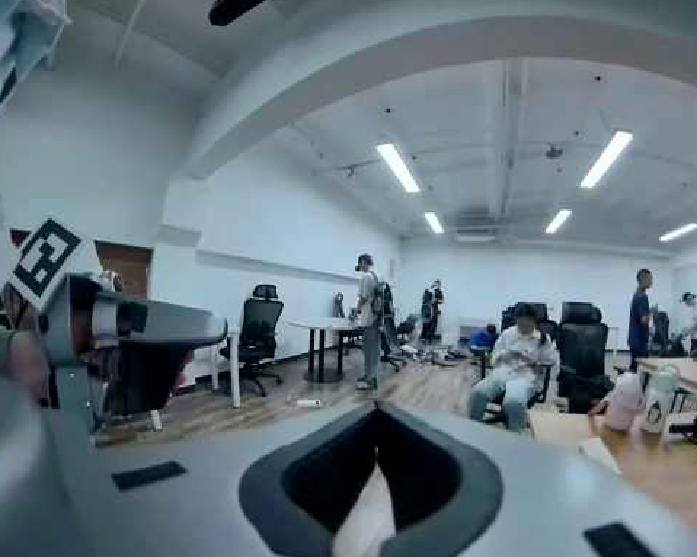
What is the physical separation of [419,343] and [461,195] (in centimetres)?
327.9

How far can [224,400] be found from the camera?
6.112ft

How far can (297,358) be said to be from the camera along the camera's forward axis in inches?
134.85

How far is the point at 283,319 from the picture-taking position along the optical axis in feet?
10.360

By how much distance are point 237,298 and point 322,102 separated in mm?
2270

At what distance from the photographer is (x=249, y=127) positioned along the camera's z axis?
1247 mm

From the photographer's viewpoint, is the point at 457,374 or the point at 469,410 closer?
the point at 469,410

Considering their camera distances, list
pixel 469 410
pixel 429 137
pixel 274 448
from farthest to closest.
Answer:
pixel 429 137 > pixel 469 410 > pixel 274 448

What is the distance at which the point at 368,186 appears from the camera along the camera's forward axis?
3998mm

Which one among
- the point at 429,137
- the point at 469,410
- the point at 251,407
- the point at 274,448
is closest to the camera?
the point at 274,448

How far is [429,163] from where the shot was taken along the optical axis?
10.737 feet

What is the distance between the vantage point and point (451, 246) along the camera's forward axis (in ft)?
17.521

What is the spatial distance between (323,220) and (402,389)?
2.840m

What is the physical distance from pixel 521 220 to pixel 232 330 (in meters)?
6.017

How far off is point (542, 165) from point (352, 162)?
10.652 feet

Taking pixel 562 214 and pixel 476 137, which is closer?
pixel 476 137

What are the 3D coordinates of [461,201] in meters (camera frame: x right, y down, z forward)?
(2.451, -1.752, 4.311)

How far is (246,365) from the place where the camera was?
2.317m

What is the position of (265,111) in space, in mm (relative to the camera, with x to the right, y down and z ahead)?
(-511, -978, 1115)

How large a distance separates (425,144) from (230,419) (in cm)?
397.6

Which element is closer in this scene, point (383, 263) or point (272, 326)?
point (272, 326)

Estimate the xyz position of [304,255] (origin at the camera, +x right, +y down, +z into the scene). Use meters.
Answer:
(-0.675, -0.360, 3.394)

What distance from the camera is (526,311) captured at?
132.3 centimetres
